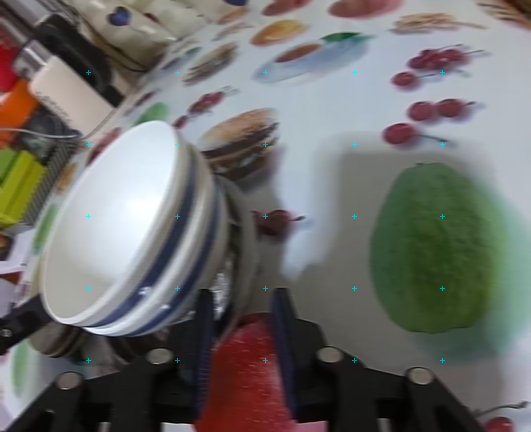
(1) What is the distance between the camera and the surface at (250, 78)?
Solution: Approx. 11.9 in
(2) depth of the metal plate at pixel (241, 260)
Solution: Approx. 5.4 in
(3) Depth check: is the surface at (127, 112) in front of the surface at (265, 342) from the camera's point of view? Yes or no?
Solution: No
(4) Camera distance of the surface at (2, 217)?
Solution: Approx. 18.3 in
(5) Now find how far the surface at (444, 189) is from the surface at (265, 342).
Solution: Approx. 5.0 in
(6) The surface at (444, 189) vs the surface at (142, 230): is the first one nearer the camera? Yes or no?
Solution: Yes
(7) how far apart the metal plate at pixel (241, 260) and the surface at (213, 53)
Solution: Approx. 15.3 in
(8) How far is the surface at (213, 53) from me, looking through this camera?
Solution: Approx. 16.1 in
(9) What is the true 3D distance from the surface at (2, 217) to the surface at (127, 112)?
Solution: Approx. 14.7 in
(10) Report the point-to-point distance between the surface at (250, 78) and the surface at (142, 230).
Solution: Approx. 8.4 in
